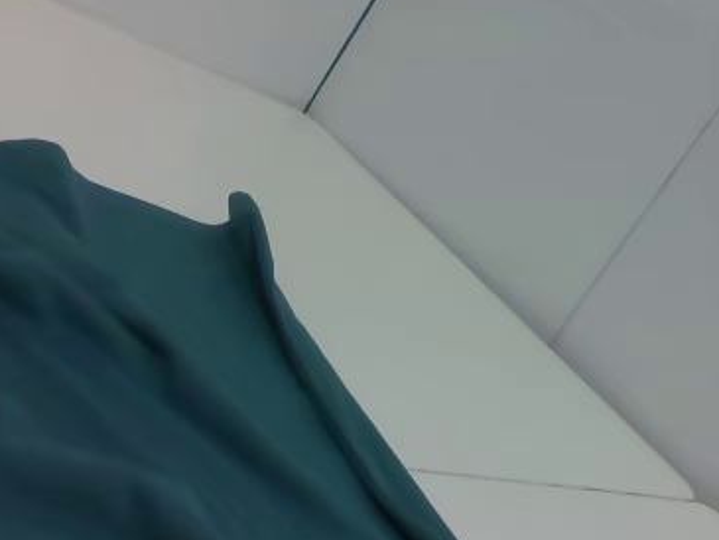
Q: i need the depth for the spot at 495,229
(in centimeters)
A: 108.8 centimetres
Q: i need the depth for the spot at 105,383
(in centimeters)
A: 50.0 centimetres
Q: i need the depth for the spot at 190,535
(in centimeters)
A: 41.6 centimetres
Q: i need the depth for the spot at 127,237
(in centimeters)
A: 65.5 centimetres
